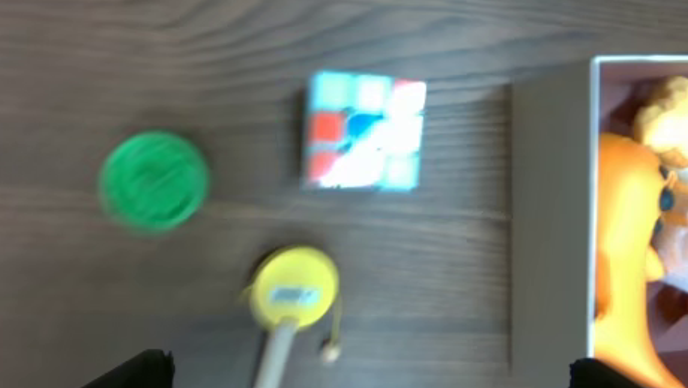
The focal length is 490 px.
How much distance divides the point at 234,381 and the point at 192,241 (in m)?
0.091

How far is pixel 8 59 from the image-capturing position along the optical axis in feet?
0.914

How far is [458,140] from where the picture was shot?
1.000 feet

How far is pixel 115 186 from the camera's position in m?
0.266

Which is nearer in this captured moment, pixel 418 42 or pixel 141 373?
pixel 141 373

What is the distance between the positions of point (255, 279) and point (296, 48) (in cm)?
13.9

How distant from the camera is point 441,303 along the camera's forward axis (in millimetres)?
312

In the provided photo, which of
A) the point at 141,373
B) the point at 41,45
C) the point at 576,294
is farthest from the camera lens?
the point at 41,45

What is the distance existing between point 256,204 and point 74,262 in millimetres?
110

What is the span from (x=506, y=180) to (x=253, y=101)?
0.166m

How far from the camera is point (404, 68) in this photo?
0.298 meters

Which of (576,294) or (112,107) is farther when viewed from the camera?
(112,107)

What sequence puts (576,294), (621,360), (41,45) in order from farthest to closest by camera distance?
(41,45), (621,360), (576,294)

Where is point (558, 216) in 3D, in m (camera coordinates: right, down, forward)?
(0.114, 0.012, 0.251)

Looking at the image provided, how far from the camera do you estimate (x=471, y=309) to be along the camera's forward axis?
31.4cm

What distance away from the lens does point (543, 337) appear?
0.891ft

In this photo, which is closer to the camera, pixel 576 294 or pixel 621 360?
pixel 576 294

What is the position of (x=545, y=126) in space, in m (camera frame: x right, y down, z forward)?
(0.111, -0.037, 0.263)

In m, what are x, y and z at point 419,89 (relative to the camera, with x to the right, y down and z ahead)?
(0.038, -0.052, 0.243)

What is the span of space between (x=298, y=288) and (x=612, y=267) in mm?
175

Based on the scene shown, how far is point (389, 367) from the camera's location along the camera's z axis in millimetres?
312

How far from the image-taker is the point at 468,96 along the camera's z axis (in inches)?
11.94
